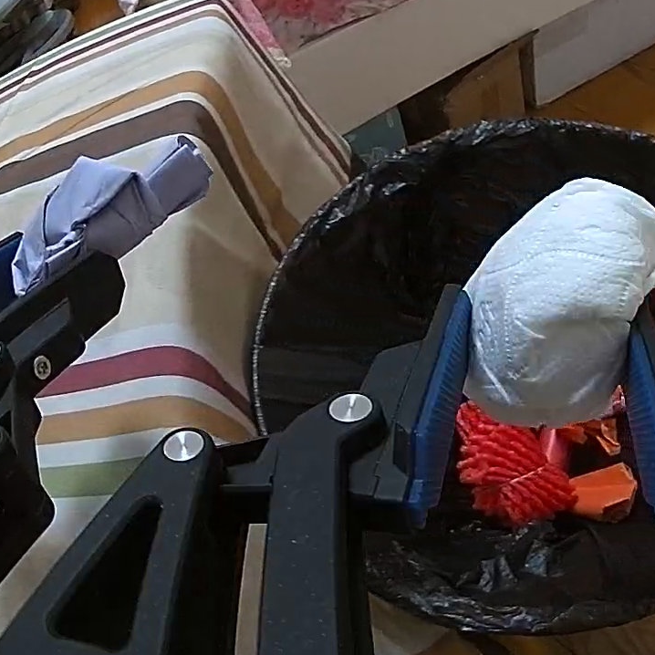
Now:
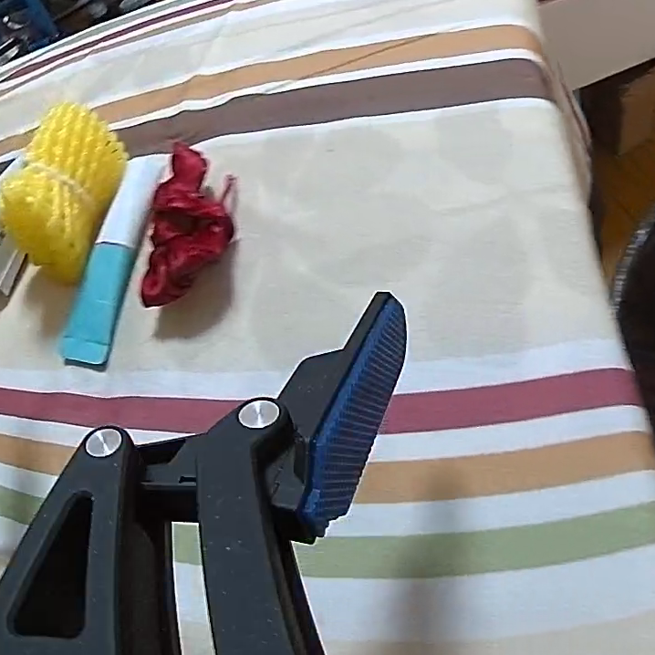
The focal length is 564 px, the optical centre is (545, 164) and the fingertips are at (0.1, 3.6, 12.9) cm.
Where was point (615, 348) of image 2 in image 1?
[179, 330]
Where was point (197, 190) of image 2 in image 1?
out of view
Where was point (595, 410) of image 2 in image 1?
[148, 378]
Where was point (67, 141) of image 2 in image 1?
out of view
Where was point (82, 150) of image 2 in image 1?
out of view
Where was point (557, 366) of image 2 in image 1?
[132, 345]
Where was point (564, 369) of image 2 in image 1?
[135, 346]
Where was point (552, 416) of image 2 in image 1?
[121, 382]
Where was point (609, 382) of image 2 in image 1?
[164, 357]
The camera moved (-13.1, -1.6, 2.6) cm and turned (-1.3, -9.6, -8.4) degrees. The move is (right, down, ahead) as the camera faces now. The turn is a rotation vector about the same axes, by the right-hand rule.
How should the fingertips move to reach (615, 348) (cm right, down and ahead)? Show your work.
Same point in image 1: (179, 330)
Lens distortion: too large to triangulate
Depth ≈ 15.8 cm
Right of the camera ≈ 2.1 cm
Down from the camera ≈ 5.4 cm
Offset = (right, down, depth) - fingertips = (2.1, 5.4, 15.8) - (0.1, 3.6, 12.9) = (2.0, 1.8, 2.9) cm
Would the fingertips close on that exact spot? no
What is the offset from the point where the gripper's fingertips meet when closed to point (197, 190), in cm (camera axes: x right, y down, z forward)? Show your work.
Same point in image 1: out of view, so can't triangulate
Depth ≈ 17.9 cm
Right of the camera ≈ -12.8 cm
Down from the camera ≈ 1.0 cm
Offset = (right, down, depth) - fingertips = (-12.8, 1.0, 17.9) - (0.1, 3.6, 12.9) = (-12.9, -2.6, 5.0) cm
Would the fingertips close on that exact spot? no
